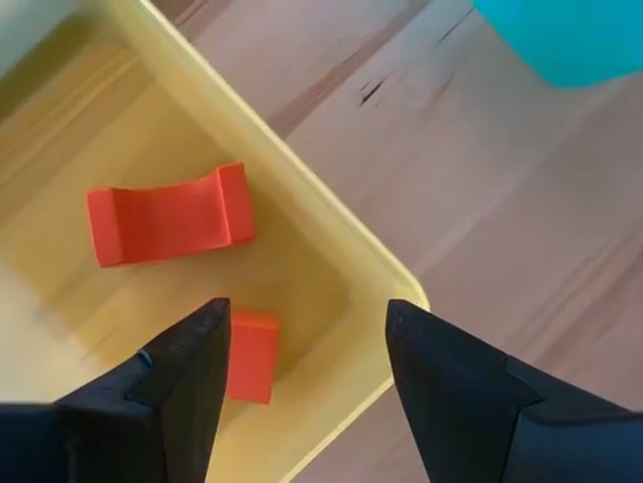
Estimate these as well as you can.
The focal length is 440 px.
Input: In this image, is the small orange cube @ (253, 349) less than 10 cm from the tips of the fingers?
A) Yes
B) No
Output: A) Yes
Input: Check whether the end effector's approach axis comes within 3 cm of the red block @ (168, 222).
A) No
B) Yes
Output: A) No
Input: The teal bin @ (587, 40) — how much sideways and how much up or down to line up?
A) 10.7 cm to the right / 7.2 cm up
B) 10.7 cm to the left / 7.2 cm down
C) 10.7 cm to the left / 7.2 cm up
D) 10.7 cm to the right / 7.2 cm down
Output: A) 10.7 cm to the right / 7.2 cm up
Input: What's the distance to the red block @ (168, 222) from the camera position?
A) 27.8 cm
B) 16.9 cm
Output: B) 16.9 cm
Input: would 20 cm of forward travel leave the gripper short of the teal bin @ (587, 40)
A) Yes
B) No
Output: B) No
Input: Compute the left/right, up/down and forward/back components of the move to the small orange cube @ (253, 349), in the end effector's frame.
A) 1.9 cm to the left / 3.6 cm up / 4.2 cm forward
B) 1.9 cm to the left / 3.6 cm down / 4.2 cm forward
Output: B) 1.9 cm to the left / 3.6 cm down / 4.2 cm forward
